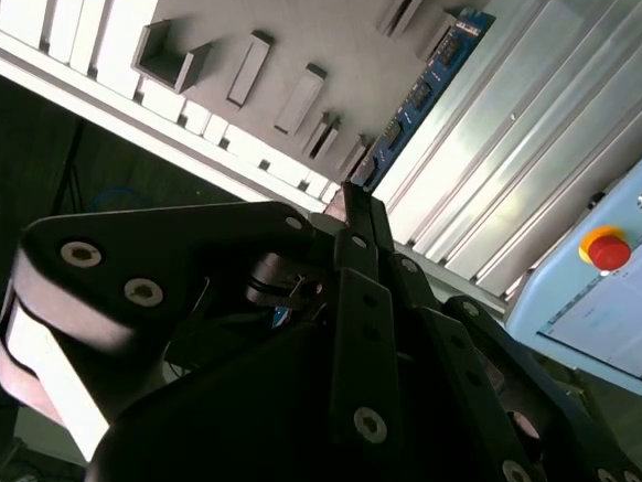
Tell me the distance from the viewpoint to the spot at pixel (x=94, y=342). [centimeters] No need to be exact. 7 cm
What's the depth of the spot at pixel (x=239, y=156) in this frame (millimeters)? 392 mm
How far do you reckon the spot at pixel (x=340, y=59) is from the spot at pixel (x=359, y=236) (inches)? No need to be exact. 10 in
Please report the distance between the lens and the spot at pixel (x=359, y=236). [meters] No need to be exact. 0.13 m
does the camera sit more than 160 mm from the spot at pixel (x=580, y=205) Yes
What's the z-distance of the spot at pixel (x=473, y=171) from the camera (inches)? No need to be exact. 15 in
